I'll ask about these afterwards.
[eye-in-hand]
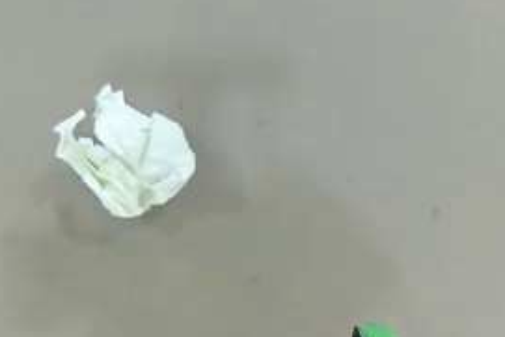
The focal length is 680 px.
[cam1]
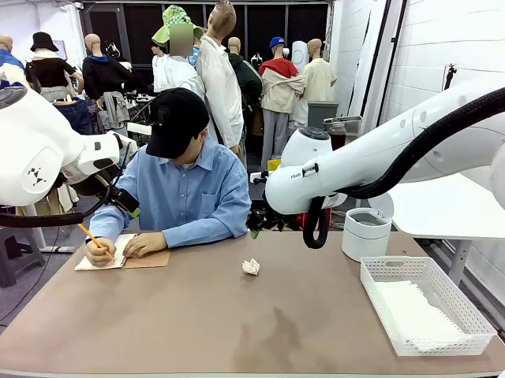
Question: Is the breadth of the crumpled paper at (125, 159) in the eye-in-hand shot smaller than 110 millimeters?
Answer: yes

